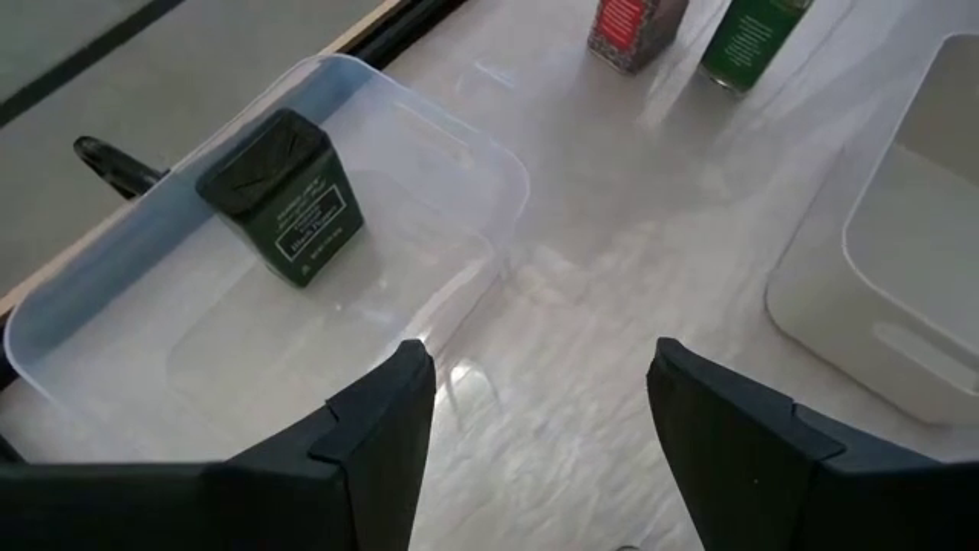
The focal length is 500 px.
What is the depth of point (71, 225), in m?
1.210
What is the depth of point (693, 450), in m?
0.085
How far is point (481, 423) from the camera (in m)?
0.270
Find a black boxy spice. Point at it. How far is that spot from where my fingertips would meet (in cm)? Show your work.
Where the fingertips would meet: pixel (539, 368), depth ≈ 11.0 cm
Black boxy spice: pixel (283, 196), depth ≈ 22.6 cm
Forward = object depth - fingertip depth = 22.6 - 11.0 = 11.6 cm
Right of the fingertips ≈ -10.6 cm
Down from the fingertips ≈ -5.8 cm
Distance = √(forward² + right² + down²) = √(11.6² + (-10.6)² + (-5.8)²) = 16.7 cm
